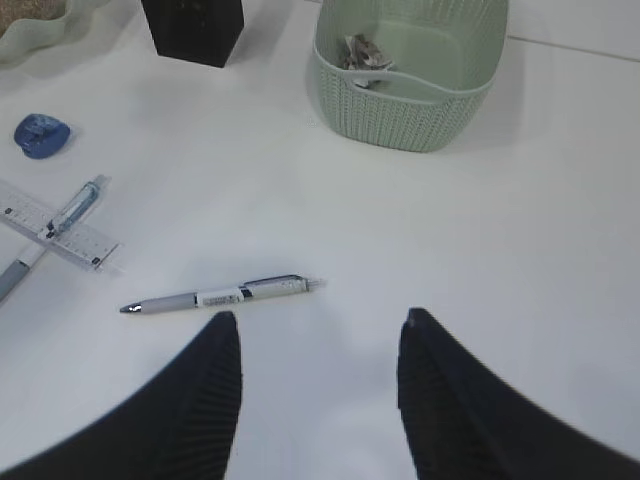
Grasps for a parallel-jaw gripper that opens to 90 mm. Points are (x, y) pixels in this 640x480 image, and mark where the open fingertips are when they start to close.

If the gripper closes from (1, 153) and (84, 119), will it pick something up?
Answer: Yes

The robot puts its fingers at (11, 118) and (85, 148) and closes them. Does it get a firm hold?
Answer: Yes

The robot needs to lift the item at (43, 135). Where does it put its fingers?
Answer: [[9, 155], [78, 121]]

